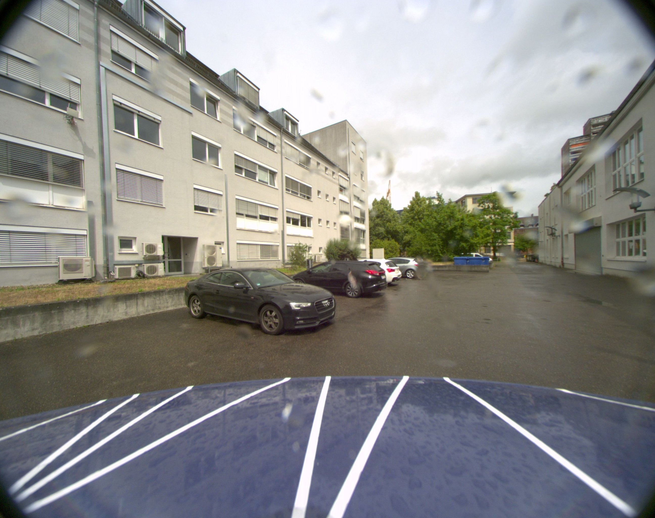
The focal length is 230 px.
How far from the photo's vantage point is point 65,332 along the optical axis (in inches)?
207

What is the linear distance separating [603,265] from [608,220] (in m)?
2.87

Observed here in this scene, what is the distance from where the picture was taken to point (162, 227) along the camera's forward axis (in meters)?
11.8

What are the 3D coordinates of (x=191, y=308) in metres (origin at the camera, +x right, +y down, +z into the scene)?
(-3.73, 1.27, 6.24)

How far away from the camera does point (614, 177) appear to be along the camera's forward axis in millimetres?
13718

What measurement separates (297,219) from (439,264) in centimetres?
1567

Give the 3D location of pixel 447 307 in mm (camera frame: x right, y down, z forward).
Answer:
(3846, 1495, 7466)

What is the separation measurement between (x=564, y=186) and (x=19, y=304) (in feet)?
119

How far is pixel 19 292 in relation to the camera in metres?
7.57

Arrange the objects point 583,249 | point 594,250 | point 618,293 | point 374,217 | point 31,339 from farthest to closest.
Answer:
point 374,217
point 583,249
point 594,250
point 618,293
point 31,339

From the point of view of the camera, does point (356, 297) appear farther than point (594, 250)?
No

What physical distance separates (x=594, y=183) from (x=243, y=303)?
2460 centimetres

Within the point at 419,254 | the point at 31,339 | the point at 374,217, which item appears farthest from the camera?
the point at 374,217

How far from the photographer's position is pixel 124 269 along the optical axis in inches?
411

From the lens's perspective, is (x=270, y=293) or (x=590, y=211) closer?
(x=270, y=293)

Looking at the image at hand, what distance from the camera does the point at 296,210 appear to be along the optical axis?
69.9 ft

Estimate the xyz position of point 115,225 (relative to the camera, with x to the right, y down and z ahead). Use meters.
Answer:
(-9.49, -1.62, 10.22)

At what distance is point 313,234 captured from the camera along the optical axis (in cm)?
2381

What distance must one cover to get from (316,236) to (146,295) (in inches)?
714

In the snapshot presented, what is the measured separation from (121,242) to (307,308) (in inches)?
432

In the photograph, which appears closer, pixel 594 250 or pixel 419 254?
pixel 594 250

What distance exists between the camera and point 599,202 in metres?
14.9

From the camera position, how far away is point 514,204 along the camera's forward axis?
71.9 m
